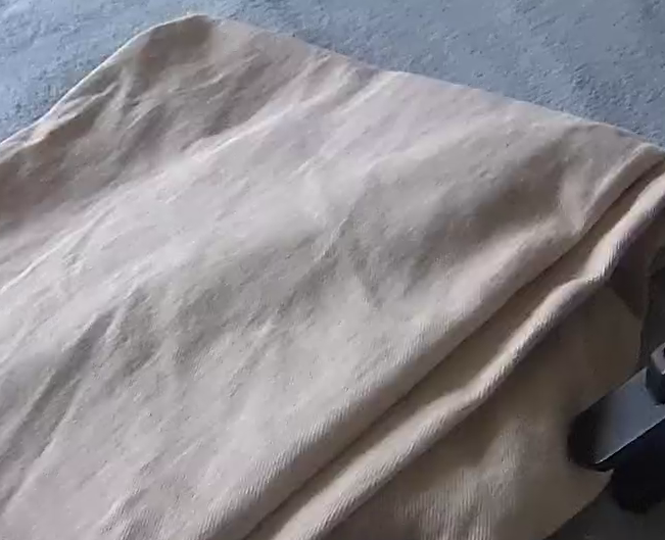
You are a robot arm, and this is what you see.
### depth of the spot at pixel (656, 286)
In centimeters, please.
Maybe 24.2cm.

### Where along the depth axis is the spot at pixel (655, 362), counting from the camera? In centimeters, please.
Estimated at 17.3cm.

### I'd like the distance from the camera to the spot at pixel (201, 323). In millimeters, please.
202mm or so.

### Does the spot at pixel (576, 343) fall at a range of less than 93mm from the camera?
nope

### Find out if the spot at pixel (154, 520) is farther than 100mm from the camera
yep

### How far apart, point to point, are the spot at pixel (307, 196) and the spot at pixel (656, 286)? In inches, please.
Around 4.7in, point to point.

